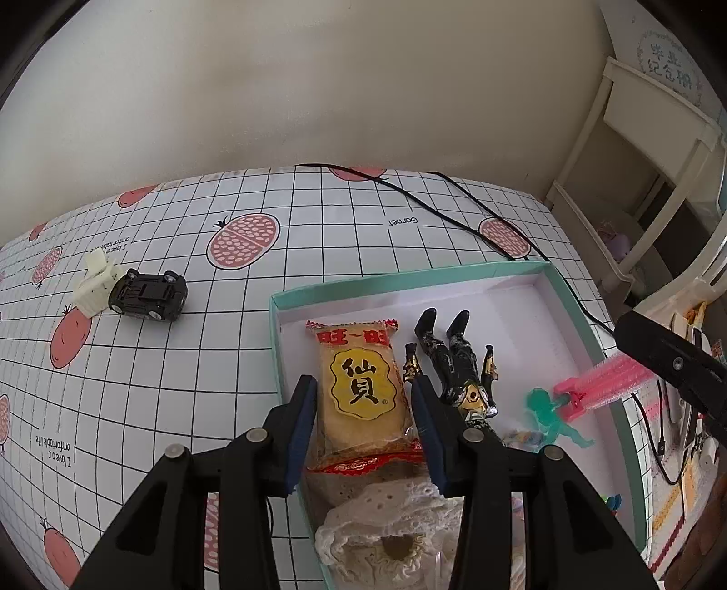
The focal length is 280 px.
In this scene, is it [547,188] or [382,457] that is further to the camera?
[547,188]

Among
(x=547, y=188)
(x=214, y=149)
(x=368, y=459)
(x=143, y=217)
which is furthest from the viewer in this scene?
(x=547, y=188)

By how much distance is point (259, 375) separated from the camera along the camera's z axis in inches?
6.36

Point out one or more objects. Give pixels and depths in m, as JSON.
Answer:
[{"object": "black toy car", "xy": [148, 302], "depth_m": 0.151}, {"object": "teal-rimmed box", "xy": [409, 279], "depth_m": 0.180}, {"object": "yellow rice-cracker pack", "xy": [359, 390], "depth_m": 0.117}]

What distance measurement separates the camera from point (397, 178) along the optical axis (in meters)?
0.292

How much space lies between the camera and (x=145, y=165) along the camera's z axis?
0.292 metres

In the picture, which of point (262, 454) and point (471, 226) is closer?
point (262, 454)

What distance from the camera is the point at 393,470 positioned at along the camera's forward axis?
0.335 ft

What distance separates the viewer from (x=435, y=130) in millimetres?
327

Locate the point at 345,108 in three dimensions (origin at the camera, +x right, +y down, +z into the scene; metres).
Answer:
(-0.023, -0.267, 0.294)

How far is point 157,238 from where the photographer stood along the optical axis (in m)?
0.214

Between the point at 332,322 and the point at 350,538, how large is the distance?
130 millimetres

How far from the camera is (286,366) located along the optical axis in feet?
0.537

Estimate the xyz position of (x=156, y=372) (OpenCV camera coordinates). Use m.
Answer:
(-0.141, 0.042, 0.150)

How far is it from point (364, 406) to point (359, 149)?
361mm

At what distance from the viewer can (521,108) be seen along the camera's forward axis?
27.8 centimetres

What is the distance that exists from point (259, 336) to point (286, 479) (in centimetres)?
12.3

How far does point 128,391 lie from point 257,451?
150mm
